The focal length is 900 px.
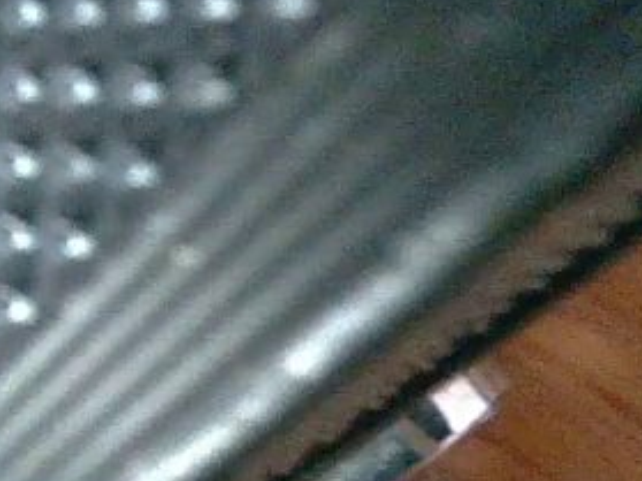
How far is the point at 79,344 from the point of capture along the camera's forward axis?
6.3 centimetres

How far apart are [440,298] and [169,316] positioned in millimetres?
18

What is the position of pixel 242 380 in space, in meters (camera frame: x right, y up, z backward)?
(-0.005, -0.009, -0.060)

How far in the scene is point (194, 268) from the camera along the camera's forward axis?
0.06 meters

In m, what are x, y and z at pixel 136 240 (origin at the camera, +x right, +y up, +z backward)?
(-0.013, 0.000, -0.063)

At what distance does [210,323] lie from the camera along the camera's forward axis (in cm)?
6.0

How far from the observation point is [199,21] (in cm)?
6.2

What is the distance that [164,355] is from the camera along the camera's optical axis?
6.1cm

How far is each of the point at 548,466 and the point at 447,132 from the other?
0.04 m

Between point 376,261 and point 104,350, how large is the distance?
0.02 meters

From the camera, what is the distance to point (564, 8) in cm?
5.7

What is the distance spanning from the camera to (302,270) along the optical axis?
59mm

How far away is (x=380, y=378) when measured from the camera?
6.1 cm

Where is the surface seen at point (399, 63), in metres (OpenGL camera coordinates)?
(0.005, 0.011, -0.059)

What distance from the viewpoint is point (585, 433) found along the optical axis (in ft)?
0.27

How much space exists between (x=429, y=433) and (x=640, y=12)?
3.2cm
